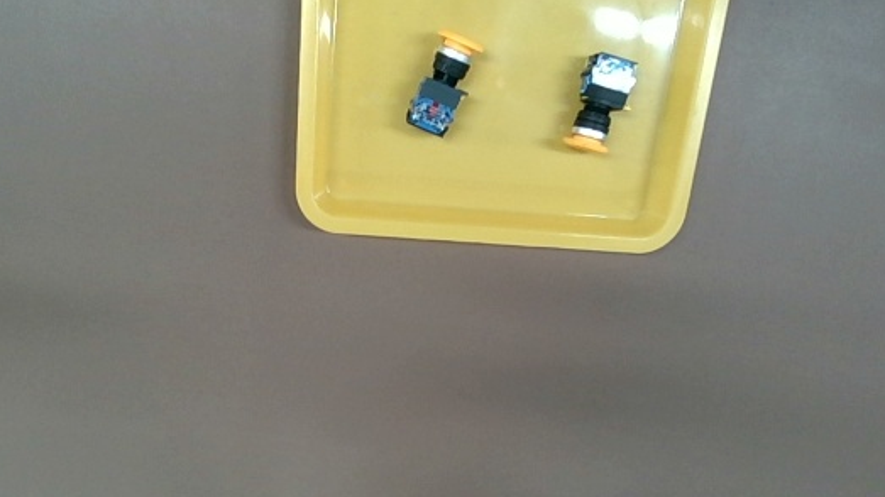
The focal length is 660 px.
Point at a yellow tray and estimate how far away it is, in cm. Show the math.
Position in the image: (330, 66)
Edges: (300, 55), (709, 87)
Size in the image = √((709 − 300)² + (87 − 55)²) = 410 px
True size ≈ 33.4 cm
Depth = focal length × true size / size in the image = 660 × 33.4 / 410 = 53.8 cm
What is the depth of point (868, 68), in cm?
55.1
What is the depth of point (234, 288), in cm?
59.9
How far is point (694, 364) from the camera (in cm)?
62.8
